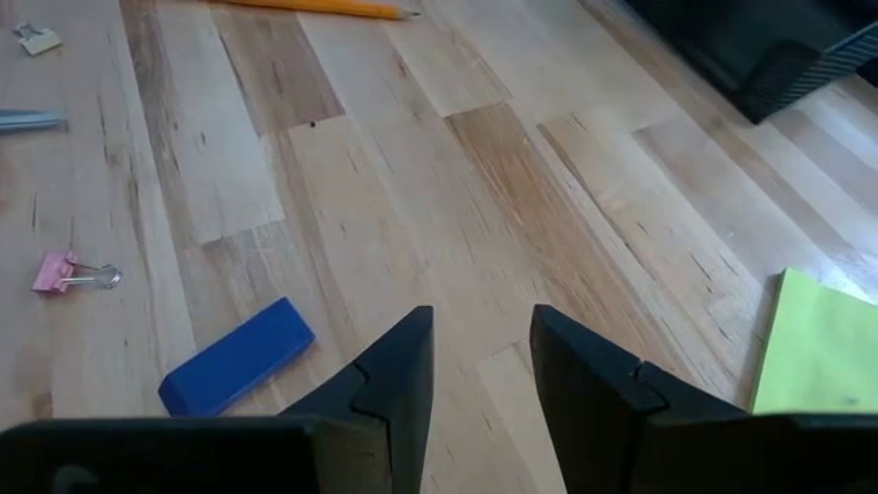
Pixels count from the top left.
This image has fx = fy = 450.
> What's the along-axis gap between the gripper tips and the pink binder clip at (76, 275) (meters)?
0.055 m
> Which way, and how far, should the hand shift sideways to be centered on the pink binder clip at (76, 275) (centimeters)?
15.0 cm left
